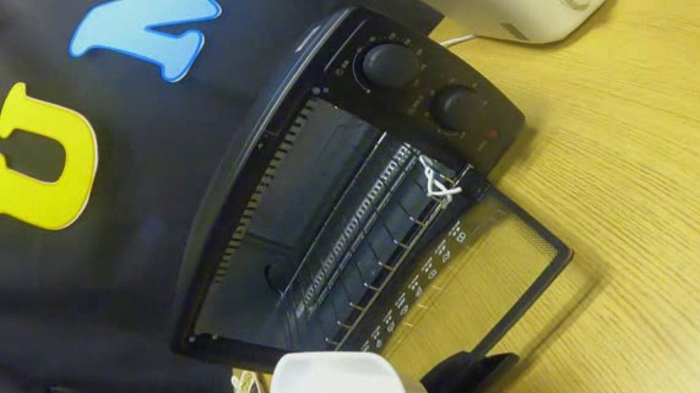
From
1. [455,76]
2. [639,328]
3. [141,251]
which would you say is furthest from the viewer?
[141,251]

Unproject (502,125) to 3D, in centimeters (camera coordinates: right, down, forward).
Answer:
(11.2, -6.8, 29.3)

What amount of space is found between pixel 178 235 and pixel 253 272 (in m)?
0.400

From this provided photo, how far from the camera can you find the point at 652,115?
8.47 inches

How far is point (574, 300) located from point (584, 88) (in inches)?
7.88

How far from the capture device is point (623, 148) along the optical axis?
227mm

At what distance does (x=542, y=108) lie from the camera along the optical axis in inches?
12.28

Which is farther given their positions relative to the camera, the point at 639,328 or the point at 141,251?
the point at 141,251

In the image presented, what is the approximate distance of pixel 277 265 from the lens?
1.609ft

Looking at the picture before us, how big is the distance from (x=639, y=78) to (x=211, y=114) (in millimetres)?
665

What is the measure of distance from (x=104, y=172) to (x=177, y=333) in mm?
555

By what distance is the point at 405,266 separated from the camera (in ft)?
1.132

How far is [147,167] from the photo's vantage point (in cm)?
71.7

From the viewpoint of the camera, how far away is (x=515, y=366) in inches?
8.71

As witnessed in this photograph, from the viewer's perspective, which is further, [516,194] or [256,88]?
[256,88]

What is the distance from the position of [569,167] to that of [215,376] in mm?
955

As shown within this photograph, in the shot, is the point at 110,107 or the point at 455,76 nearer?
the point at 455,76

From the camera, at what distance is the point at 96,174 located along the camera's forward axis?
2.280 ft

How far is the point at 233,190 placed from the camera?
0.274 metres

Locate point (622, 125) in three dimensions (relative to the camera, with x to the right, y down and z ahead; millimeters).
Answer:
(183, -71, 235)

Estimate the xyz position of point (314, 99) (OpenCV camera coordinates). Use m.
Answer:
(-0.026, -0.076, 0.267)

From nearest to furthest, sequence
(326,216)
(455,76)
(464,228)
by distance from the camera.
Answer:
1. (455,76)
2. (464,228)
3. (326,216)

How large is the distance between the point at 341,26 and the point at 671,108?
0.727ft
